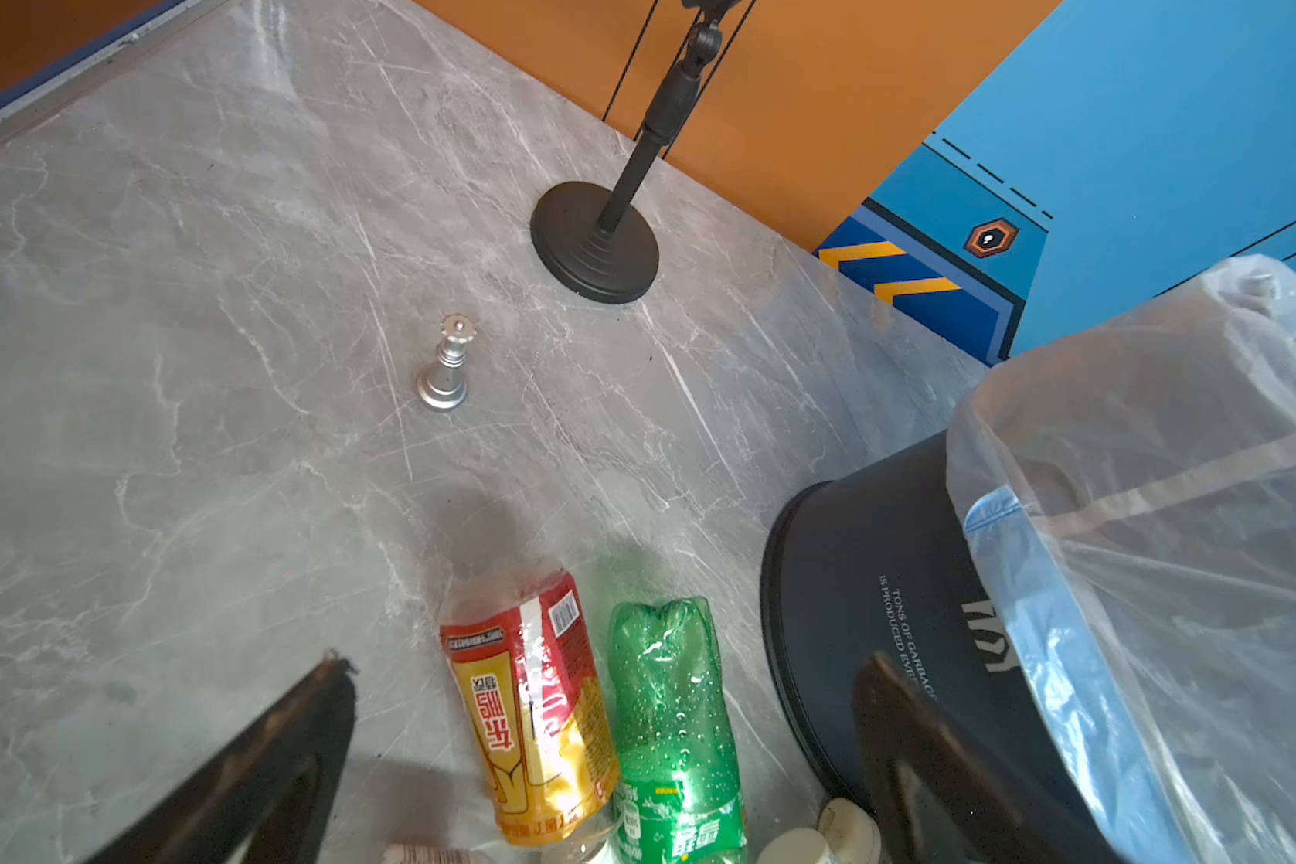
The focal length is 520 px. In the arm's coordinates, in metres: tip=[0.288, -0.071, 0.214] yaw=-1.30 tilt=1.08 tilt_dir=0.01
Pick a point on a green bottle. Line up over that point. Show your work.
Green bottle: at (678, 794)
Where the gripper would land: (418, 725)
Error right in the image ≈ 0.108 m
Error up in the image ≈ -0.026 m
Image right, in the arm's axes = (cos(yaw), sin(yaw)) = (cos(-1.30), sin(-1.30)) = (0.267, -0.964)
Image up, in the arm's axes = (-sin(yaw), cos(yaw)) = (0.964, 0.267)
Move = error right × image right + error up × image up = 0.108 × (0.267, -0.964) + (-0.026) × (0.964, 0.267) = (0.004, -0.111) m
Goal = tip + move = (0.288, -0.071) + (0.004, -0.111) = (0.292, -0.182) m
Distance to move = √(0.004² + (-0.111)²) = 0.111 m
Lined up already (within 0.02 m)? 0.111 ≥ 0.02, so no
